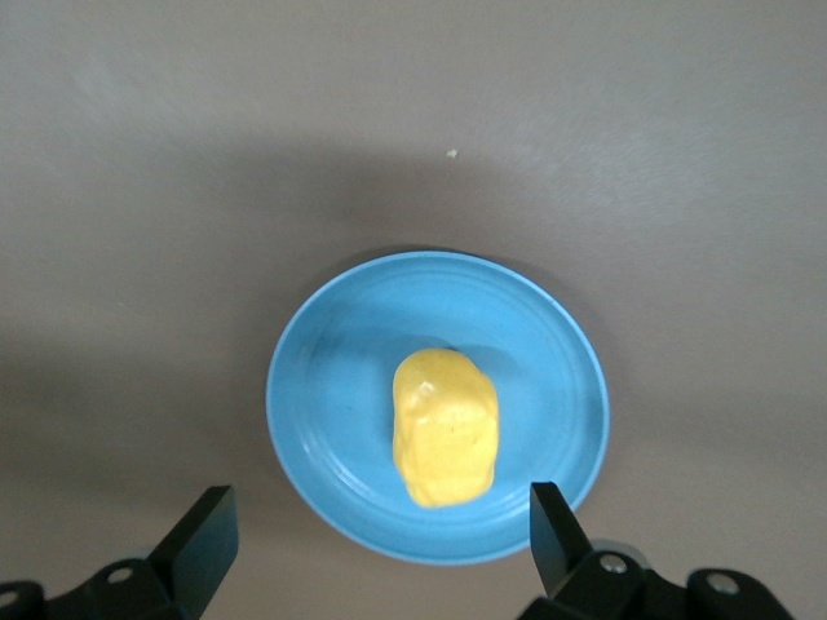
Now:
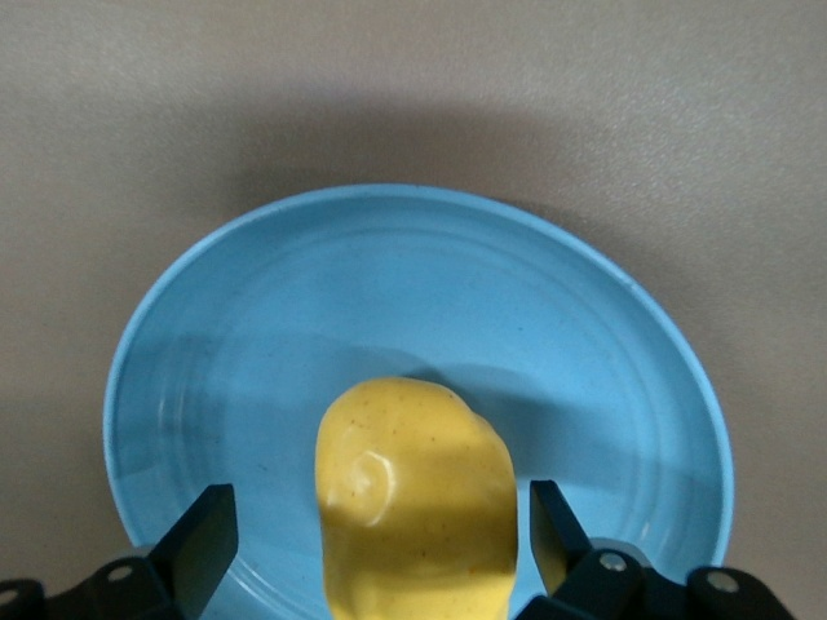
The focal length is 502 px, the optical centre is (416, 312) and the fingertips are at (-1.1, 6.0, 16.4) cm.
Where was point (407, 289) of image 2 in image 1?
[440, 303]
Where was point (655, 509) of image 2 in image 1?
[576, 427]
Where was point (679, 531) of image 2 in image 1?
[586, 438]
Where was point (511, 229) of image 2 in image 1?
[495, 273]
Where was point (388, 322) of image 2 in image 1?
[428, 321]
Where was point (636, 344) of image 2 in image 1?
[561, 333]
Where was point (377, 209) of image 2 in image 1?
[427, 262]
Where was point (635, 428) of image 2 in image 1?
[562, 379]
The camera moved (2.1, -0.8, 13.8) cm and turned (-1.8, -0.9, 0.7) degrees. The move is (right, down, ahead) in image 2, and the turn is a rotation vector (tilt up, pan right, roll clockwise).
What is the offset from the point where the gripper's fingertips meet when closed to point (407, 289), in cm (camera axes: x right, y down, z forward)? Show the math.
In image 1: (440, 303)
Lens distortion: too large to triangulate
Depth by eye: about 16.3 cm
Right of the camera = (x - centre x) * depth / focal length = (407 - 416) * 16.3 / 502 = -0.3 cm
Down from the camera = (y - centre y) * depth / focal length = (289 - 312) * 16.3 / 502 = -0.7 cm
Offset = (right, down, depth) - fingertips = (-0.3, -0.7, 16.3) - (-1.1, 6.0, 16.4) = (0.8, -6.7, -0.1) cm
Between the fingers? no
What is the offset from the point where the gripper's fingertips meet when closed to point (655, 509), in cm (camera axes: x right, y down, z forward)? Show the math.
In image 1: (576, 427)
Lens distortion: small
With the camera's turn undone = (576, 427) rotated by (1.8, 0.9, -0.7) degrees = (585, 409)
Parallax in y = 409 - 509 = -100 px
Pixels from centre = 409 - 312 = 97 px
Depth = (focal length * move down - pixels from centre * move ahead) / parallax = (502 * (-0.8) - 97 * 13.8) / (-100) = (-401.6 - 1338.6) / (-100) = -1740.2 / (-100) = 17.4 cm
Right of the camera = (x - centre x) * depth / focal length = (655 - 416) * 17.4 / 502 = 8.3 cm
Down from the camera = (y - centre y) * depth / focal length = (509 - 312) * 17.4 / 502 = 6.8 cm
Offset = (right, down, depth) - fingertips = (8.3, 6.8, 17.4) - (-1.1, 6.0, 16.4) = (9.4, 0.8, 1.0) cm
Between the fingers? no
